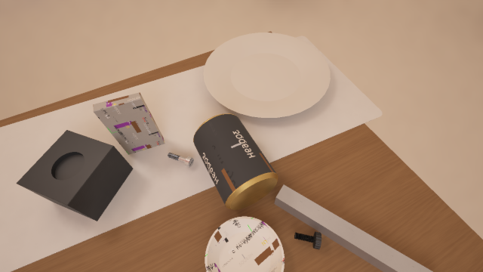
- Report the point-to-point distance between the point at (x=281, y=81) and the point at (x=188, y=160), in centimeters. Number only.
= 23
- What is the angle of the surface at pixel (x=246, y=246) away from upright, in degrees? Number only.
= 90
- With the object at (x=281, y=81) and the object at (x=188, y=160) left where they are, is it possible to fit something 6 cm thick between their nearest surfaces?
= Yes.
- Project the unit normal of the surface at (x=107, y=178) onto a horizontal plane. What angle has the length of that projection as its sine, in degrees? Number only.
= 90
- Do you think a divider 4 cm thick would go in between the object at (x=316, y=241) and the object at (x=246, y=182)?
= Yes.
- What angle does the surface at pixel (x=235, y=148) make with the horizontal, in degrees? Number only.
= 3
